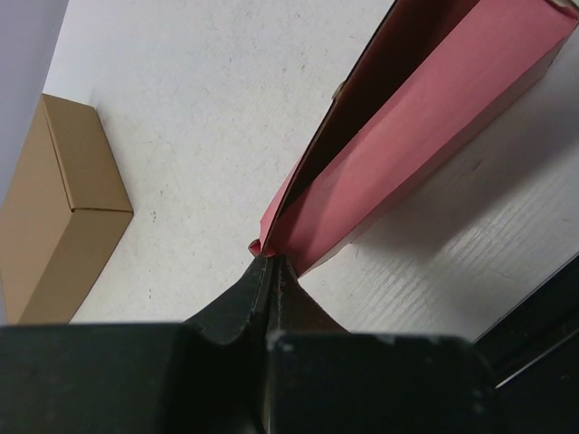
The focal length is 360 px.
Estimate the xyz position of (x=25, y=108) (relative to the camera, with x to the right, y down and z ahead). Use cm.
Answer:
(-48.1, -20.6, 64.5)

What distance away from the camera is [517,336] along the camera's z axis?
15.4 cm

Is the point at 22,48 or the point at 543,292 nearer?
the point at 543,292

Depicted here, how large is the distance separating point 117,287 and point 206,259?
0.166 meters

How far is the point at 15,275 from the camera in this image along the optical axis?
0.441 metres

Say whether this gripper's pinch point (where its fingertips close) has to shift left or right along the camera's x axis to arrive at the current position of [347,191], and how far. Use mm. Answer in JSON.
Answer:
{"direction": "right", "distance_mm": 25}

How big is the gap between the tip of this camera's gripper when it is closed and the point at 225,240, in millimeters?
138

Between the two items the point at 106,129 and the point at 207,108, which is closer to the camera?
the point at 207,108

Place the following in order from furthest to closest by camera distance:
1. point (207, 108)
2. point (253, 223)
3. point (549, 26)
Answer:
1. point (207, 108)
2. point (253, 223)
3. point (549, 26)

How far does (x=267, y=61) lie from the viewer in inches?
10.19

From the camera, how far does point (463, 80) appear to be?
0.094m

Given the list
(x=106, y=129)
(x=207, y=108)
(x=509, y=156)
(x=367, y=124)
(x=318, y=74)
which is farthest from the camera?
(x=106, y=129)

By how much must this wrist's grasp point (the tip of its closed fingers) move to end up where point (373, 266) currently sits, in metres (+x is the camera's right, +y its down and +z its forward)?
(0.053, 0.008, 0.050)

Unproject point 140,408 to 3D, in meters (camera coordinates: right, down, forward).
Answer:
(-0.012, 0.015, 0.029)

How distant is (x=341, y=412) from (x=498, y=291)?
6.32 inches

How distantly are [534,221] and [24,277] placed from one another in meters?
0.500

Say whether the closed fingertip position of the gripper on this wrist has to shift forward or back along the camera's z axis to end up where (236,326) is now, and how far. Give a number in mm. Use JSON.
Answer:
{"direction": "back", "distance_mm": 75}

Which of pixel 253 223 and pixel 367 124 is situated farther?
pixel 253 223

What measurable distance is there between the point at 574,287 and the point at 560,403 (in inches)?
1.86

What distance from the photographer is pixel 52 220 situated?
36.6cm

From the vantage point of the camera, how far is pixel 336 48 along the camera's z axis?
220 millimetres

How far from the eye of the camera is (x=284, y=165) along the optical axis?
244 mm

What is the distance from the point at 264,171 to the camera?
0.840 feet

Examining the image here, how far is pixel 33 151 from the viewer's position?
0.417 meters

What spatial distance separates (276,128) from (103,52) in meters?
0.337

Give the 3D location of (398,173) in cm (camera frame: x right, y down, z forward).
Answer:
(3.4, -1.5, 10.8)

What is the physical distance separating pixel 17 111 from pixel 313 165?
0.739 m
